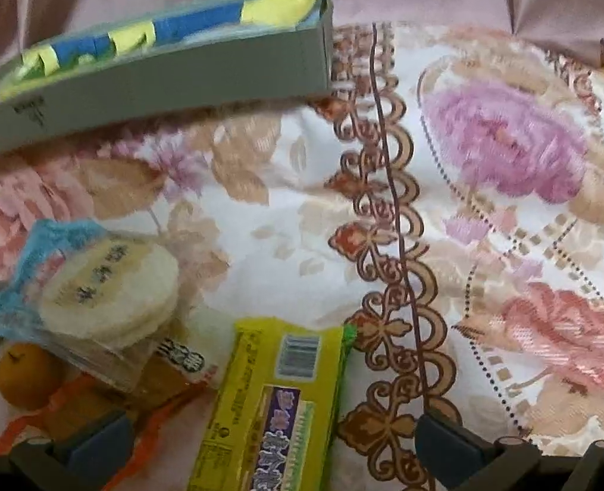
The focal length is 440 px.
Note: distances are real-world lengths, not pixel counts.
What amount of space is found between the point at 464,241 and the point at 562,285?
0.06m

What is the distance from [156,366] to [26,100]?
0.544 feet

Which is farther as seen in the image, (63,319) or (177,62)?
(177,62)

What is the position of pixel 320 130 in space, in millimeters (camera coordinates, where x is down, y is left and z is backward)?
(-60, -10, -226)

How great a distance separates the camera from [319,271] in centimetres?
22.3

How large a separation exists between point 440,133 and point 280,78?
0.08 metres

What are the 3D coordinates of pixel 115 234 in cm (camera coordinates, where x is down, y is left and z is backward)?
(-0.9, 11.6, -25.8)

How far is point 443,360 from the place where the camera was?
0.586 ft

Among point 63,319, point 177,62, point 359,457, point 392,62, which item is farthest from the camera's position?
point 392,62

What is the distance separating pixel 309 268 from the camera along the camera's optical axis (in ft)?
0.74

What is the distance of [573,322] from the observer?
0.550 feet

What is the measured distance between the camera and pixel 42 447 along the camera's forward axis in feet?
0.24

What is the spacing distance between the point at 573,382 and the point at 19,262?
1.005 ft

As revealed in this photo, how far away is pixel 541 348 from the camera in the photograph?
17.0 cm

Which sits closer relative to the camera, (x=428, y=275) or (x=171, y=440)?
(x=171, y=440)

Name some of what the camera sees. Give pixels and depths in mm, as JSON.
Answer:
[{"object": "yellow bar", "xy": [275, 431], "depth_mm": 156}]

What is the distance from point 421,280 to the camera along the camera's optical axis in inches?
7.95

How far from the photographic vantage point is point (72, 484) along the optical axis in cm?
6.1
